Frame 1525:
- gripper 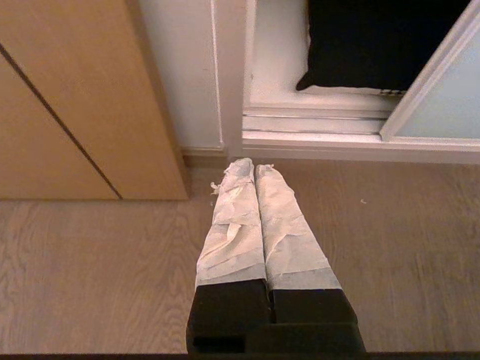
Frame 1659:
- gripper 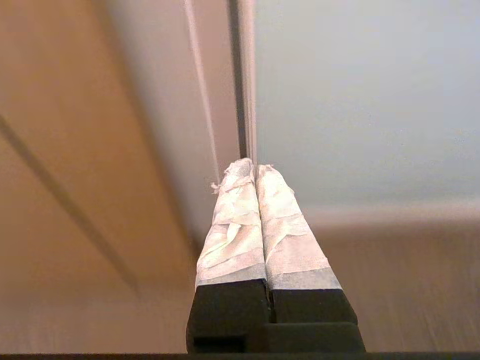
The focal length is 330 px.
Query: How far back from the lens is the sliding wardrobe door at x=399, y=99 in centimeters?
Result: 53.3 centimetres.
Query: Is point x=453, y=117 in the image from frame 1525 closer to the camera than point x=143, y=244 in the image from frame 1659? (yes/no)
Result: No.
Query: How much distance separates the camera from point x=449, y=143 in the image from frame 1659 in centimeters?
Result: 62.0 centimetres.
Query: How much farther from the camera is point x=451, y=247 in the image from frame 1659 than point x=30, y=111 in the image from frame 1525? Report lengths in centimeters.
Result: 43.8 centimetres.
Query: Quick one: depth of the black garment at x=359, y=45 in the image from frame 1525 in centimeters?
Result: 77.1 centimetres.
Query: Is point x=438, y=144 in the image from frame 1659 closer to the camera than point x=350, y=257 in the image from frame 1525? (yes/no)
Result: Yes.
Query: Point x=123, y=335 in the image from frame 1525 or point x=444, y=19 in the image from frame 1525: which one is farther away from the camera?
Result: Point x=444, y=19 in the image from frame 1525.
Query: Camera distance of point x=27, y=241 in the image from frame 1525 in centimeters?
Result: 70.5 centimetres.
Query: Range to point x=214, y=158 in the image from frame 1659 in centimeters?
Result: 58.3 centimetres.
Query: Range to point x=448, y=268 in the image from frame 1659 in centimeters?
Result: 82.6 centimetres.
